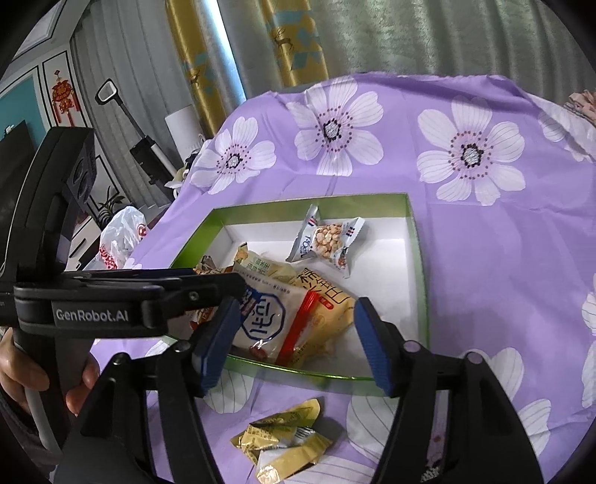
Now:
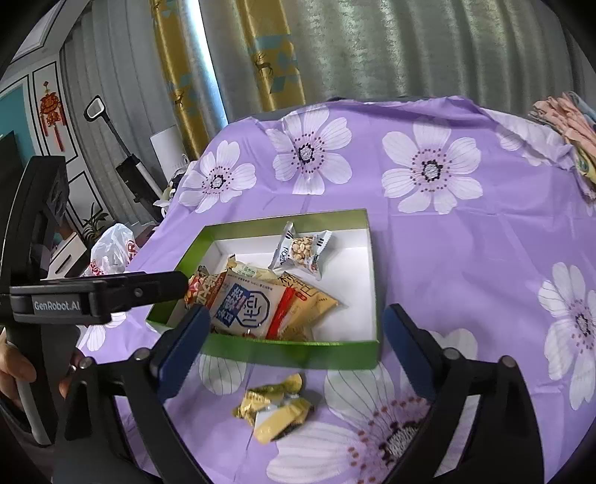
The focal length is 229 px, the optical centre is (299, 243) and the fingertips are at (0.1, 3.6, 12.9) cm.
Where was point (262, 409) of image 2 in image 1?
[268, 448]
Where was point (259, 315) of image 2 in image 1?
[271, 326]
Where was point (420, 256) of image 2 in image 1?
[465, 254]
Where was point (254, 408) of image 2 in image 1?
[258, 445]
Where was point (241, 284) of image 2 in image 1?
[250, 283]
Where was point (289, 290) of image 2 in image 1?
[311, 294]
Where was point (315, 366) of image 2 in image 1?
[338, 390]
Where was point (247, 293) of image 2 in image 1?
[257, 296]
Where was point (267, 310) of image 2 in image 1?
[282, 319]
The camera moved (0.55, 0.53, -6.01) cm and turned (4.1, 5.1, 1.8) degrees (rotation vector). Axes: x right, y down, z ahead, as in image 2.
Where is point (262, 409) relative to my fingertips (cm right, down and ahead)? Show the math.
In image 1: (268, 448)
Lens distortion: too large to triangulate
Estimated depth ≈ 15.5 cm
Right of the camera ≈ -3.1 cm
Down from the camera ≈ 14.1 cm
From the fingertips = (right, down, depth) − fingertips = (-3.1, 14.1, 15.5) − (0.1, 3.6, 12.9) = (-3.2, 10.5, 2.6) cm
Is that point where the fingertips would close? no
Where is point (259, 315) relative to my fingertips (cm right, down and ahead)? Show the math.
In image 1: (271, 326)
Lens distortion: small
With the camera's turn undone = (271, 326) rotated by (-4.1, -5.1, -1.8) degrees = (252, 348)
Disparity in y = 348 − 315 = 33 px
Pixels from centre = 348 − 243 = 105 px
Depth = (focal length × move down − pixels from centre × move ahead) / disparity = (229 × 0.53 − 105 × (-6.01)) / 33 = (121.37 − (-631.05)) / 33 = 752.42 / 33 = 22.8 cm
Right of the camera ≈ -4.2 cm
Down from the camera ≈ 7.6 cm
From the fingertips = (right, down, depth) − fingertips = (-4.2, 7.6, 22.8) − (0.1, 3.6, 12.9) = (-4.3, 4.0, 9.9) cm
Is that point where the fingertips would close? no
